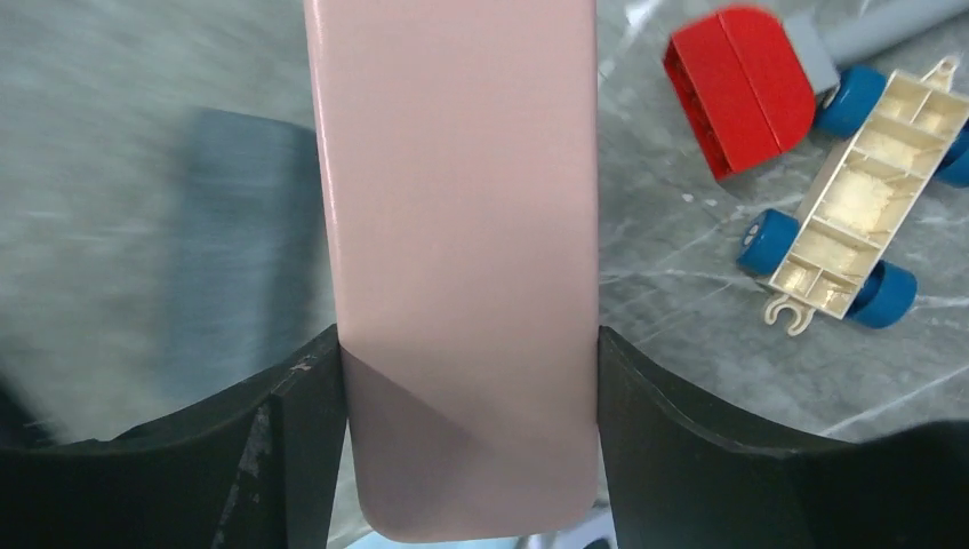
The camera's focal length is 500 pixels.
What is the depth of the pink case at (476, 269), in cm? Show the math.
Actual size ≈ 6.6 cm
Edges: (331, 271), (596, 268)
Size in pixels = sqrt((596 - 331)^2 + (271 - 268)^2) = 265 px
Depth = focal length * actual size / size in pixels = 500 * 6.6 / 265 = 12.5 cm
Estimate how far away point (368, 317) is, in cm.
12.3
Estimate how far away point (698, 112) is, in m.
0.22
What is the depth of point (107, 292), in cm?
31.3
